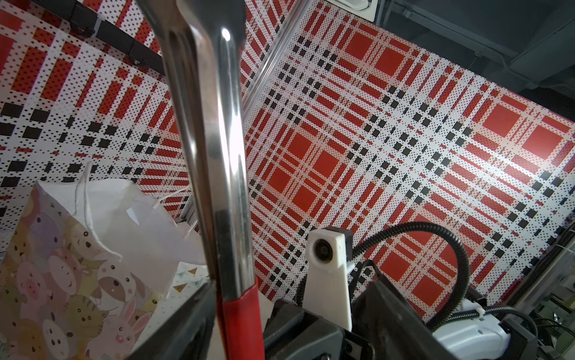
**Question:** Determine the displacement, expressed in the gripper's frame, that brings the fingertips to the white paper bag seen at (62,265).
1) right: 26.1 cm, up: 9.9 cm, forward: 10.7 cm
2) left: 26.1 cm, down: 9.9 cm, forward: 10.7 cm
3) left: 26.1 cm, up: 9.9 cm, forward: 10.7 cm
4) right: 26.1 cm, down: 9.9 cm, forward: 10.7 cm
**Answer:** 2) left: 26.1 cm, down: 9.9 cm, forward: 10.7 cm

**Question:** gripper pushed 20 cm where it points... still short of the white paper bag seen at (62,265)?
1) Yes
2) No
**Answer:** 2) No

